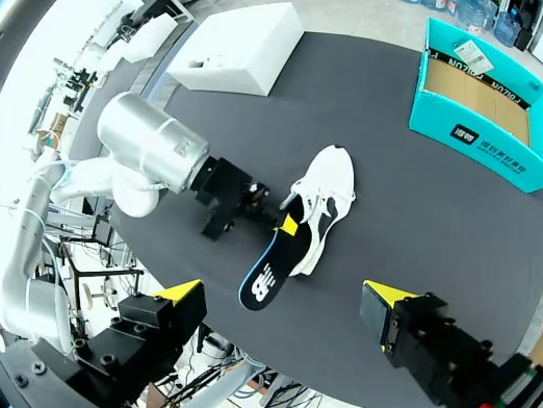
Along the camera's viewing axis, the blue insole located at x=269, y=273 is 35cm out.
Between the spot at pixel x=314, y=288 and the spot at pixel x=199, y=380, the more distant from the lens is the spot at pixel x=199, y=380.
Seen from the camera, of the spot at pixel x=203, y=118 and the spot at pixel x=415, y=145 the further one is the spot at pixel x=203, y=118.
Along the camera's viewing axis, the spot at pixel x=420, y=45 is 39cm out.
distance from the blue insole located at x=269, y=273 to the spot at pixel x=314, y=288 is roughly 16cm
